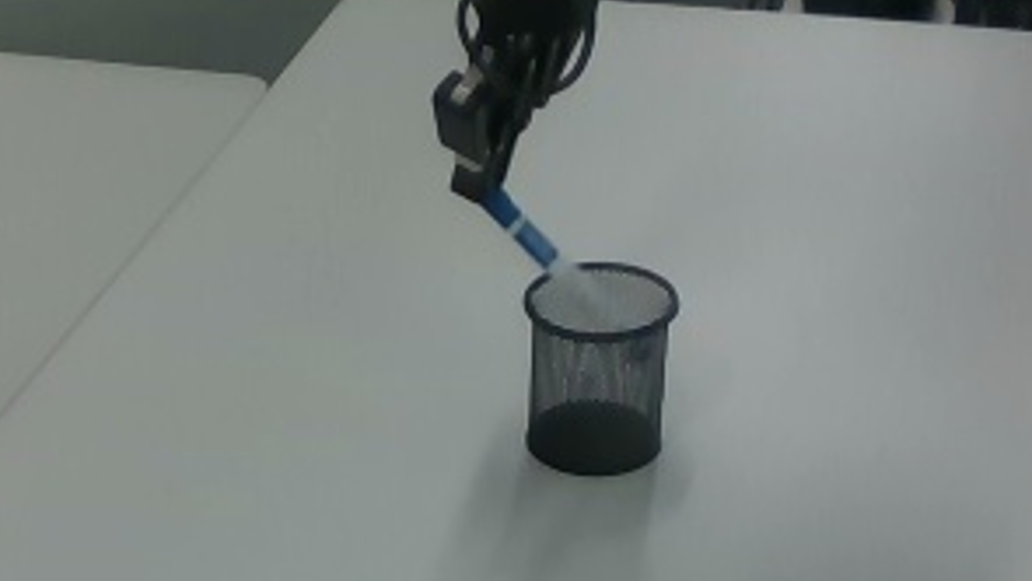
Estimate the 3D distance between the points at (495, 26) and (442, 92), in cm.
4.4
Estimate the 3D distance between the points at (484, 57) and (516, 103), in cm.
4.0
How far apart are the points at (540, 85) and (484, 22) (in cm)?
7.4
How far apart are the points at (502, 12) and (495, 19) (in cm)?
0.6
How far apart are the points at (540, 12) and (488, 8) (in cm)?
2.9
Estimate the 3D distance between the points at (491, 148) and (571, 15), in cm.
9.9
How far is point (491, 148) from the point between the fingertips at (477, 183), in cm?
5.3
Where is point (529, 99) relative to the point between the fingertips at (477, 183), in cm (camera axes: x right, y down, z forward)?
2.5, -4.0, -4.4
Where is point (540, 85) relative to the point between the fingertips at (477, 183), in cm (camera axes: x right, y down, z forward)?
2.9, -4.6, -5.4
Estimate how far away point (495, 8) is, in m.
1.138
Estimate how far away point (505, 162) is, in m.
1.254
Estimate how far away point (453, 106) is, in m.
1.158
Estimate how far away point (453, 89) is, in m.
1.155
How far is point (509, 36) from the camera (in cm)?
114.4
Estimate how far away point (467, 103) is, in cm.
115.1
